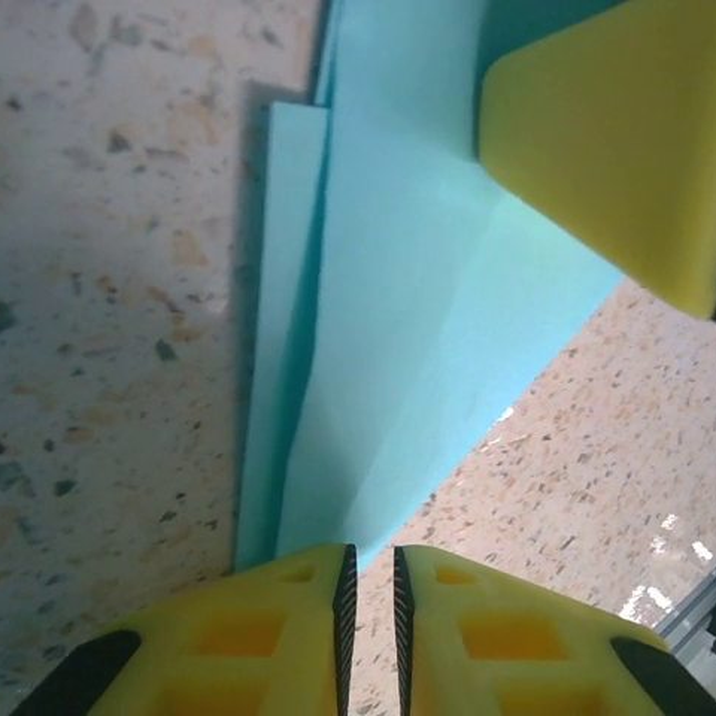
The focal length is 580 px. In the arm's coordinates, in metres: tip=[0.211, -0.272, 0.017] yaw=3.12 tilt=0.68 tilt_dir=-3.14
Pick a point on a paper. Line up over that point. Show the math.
Paper: pixel (299, 127)
Going straight down, the gripper lands at: (346, 542)
Offset right in the image ≈ -0.004 m
Offset up in the image ≈ 0.066 m
Image right, in the arm's axes = (cos(yaw), sin(yaw)) = (cos(3.12), sin(3.12)) = (-1.000, 0.022)
Image up, in the arm's axes = (-sin(yaw), cos(yaw)) = (-0.022, -1.000)
Move = offset right × image right + offset up × image up = -0.004 × (-1.000, 0.022) + 0.066 × (-0.022, -1.000) = (0.003, -0.066) m
Goal = tip + move = (0.211, -0.272) + (0.003, -0.066) = (0.214, -0.338) m
Distance to move = √(0.003² + (-0.066)²) = 0.066 m
Lined up already (within 0.02 m)? 0.066 ≥ 0.02, so no
